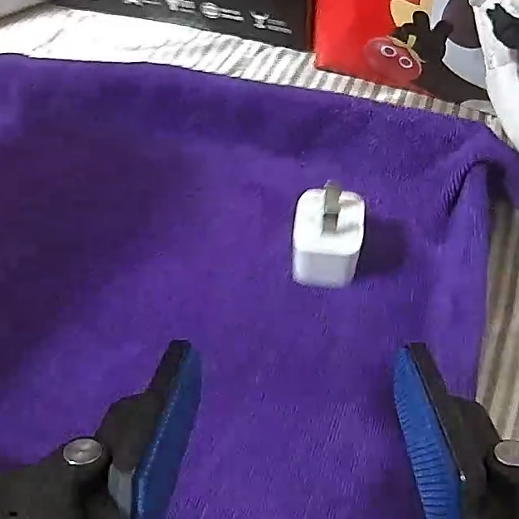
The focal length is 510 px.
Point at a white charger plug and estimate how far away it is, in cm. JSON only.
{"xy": [331, 215], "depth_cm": 19.4}
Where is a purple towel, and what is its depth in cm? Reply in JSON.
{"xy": [105, 211], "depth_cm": 23.3}
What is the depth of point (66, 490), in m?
0.06
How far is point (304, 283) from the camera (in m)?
0.21
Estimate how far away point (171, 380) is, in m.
0.10
